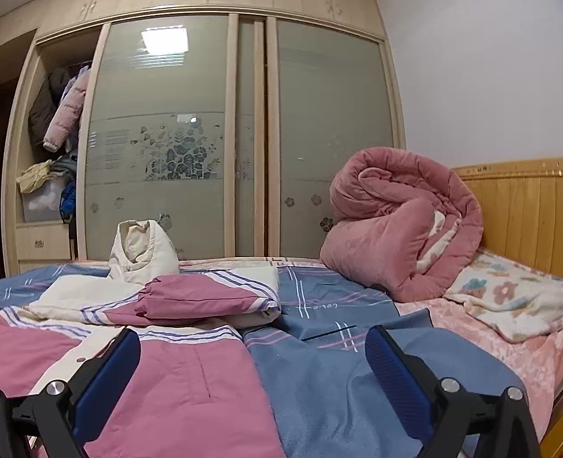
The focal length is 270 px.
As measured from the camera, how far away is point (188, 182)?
1.237m

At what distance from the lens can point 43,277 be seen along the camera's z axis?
640 millimetres

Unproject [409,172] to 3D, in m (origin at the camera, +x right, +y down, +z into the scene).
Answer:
(0.483, -0.217, 0.921)

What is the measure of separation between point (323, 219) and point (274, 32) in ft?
3.749

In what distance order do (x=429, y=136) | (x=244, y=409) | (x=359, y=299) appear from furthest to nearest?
(x=429, y=136), (x=359, y=299), (x=244, y=409)

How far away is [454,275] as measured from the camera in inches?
28.09

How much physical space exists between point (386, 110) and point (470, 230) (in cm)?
100.2

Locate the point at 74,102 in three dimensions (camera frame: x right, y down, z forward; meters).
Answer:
(-1.140, -0.760, 1.076)

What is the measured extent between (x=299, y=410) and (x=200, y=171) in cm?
118.0

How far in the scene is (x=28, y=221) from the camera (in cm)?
106.6

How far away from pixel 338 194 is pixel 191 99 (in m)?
0.870

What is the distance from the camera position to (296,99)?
4.417 ft

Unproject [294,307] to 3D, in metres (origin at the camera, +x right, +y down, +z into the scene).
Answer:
(0.034, 0.189, 0.634)

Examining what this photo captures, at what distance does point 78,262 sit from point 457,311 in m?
1.572

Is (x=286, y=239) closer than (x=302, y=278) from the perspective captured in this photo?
No

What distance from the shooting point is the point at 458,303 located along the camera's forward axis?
0.627 m

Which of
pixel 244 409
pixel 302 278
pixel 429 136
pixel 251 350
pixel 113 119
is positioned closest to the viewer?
pixel 244 409

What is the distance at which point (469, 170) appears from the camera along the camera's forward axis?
99.7 cm

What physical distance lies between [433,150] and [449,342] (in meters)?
1.228

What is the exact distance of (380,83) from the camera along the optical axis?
147.6 cm

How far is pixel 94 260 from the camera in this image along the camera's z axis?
112.4 centimetres

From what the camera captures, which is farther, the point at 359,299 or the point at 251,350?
the point at 359,299

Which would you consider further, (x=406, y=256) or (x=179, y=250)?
(x=179, y=250)
